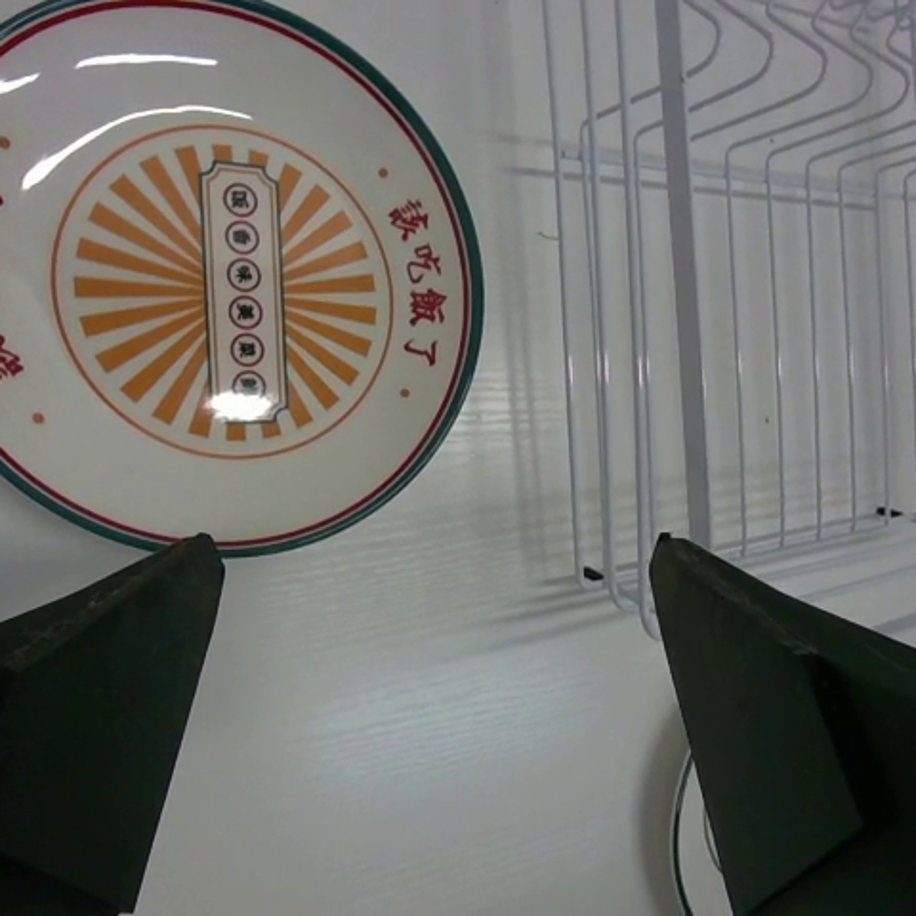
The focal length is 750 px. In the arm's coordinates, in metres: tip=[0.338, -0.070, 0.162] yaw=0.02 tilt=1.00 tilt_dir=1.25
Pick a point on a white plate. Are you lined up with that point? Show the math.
White plate: at (184, 256)
Spot straight below the gripper: (270, 527)
Offset right in the image: about -0.030 m
Offset up in the image: about 0.100 m
Image right, in the arm's axes = (cos(yaw), sin(yaw)) = (cos(0.02), sin(0.02)) = (1.000, 0.020)
Image up, in the arm's axes = (-sin(yaw), cos(yaw)) = (-0.020, 1.000)
Move = offset right * image right + offset up * image up = -0.030 * (1.000, 0.020) + 0.100 * (-0.020, 1.000) = (-0.032, 0.099) m
Goal = tip + move = (0.338, -0.070) + (-0.032, 0.099) = (0.306, 0.029) m
Distance to move = sqrt((-0.032)^2 + 0.099^2) = 0.104 m
Lined up (within 0.02 m)? 0.104 >= 0.02, so no
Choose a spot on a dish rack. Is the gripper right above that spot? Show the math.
Dish rack: at (777, 166)
Spot straight below the gripper: (270, 527)
Offset right in the image: about 0.287 m
Offset up in the image: about 0.196 m
Image right, in the arm's axes = (cos(yaw), sin(yaw)) = (cos(0.02), sin(0.02)) = (1.000, 0.020)
Image up, in the arm's axes = (-sin(yaw), cos(yaw)) = (-0.020, 1.000)
Move = offset right * image right + offset up * image up = 0.287 * (1.000, 0.020) + 0.196 * (-0.020, 1.000) = (0.283, 0.202) m
Goal = tip + move = (0.338, -0.070) + (0.283, 0.202) = (0.621, 0.132) m
Distance to move = sqrt(0.283^2 + 0.202^2) = 0.348 m
Lined up (within 0.02 m)? 0.348 >= 0.02, so no
